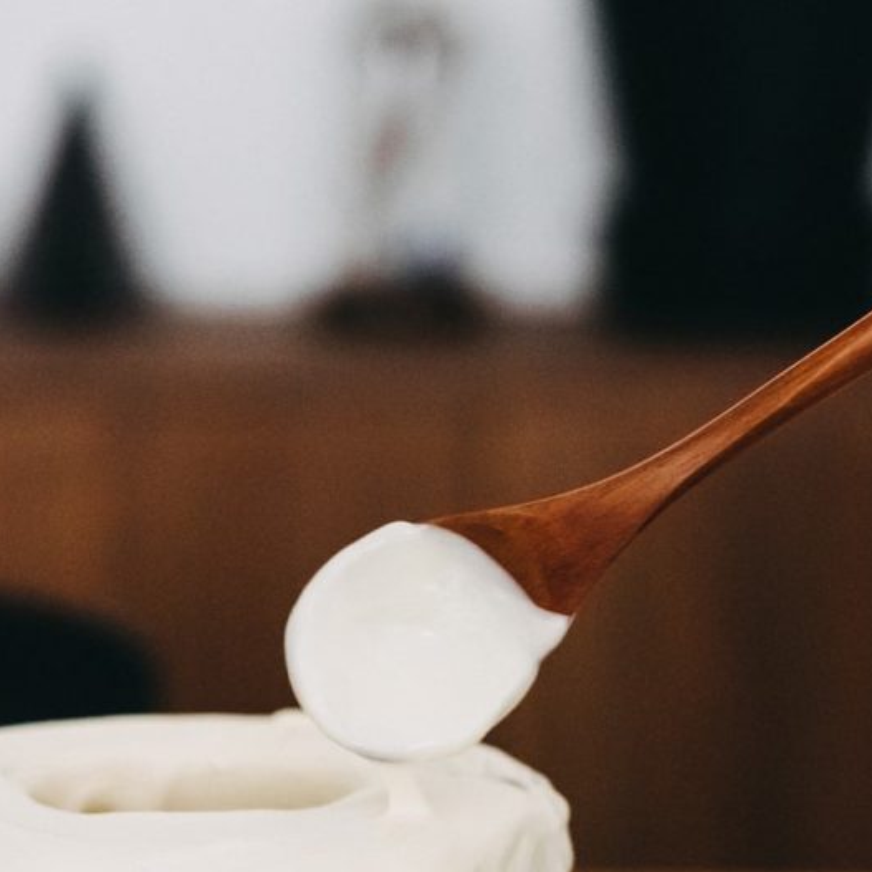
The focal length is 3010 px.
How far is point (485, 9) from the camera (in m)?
1.494
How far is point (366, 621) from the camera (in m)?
0.583
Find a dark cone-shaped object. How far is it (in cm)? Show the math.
Position in the image: (75, 240)
Opposite edges: (70, 325), (78, 103)
Apparent size = sqrt((78 - 70)**2 + (325 - 103)**2) = 222 px
Physical size ~ 10.7 cm
Distance = focal length * physical size / apparent size = 3010 * 10.7 / 222 = 145.1 cm
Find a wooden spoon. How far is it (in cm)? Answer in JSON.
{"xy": [862, 346], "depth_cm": 62.2}
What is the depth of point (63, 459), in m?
1.303
